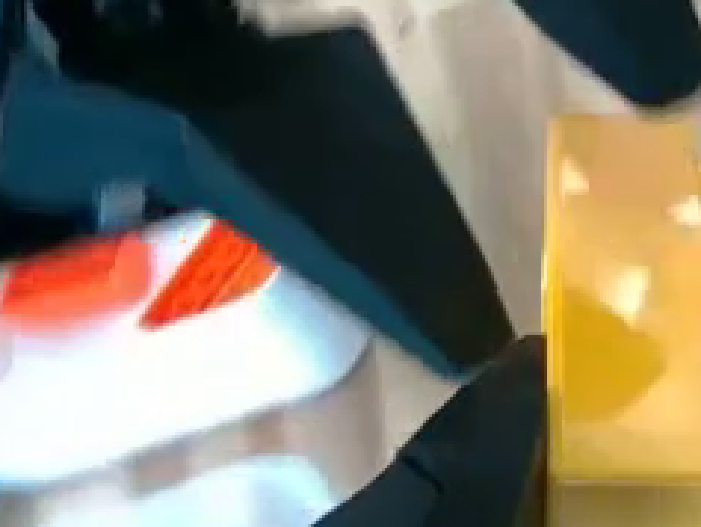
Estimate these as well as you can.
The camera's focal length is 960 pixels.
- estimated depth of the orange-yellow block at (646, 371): 9 centimetres
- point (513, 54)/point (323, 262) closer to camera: point (323, 262)
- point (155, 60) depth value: 17 centimetres
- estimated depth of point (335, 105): 18 centimetres
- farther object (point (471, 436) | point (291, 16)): point (291, 16)
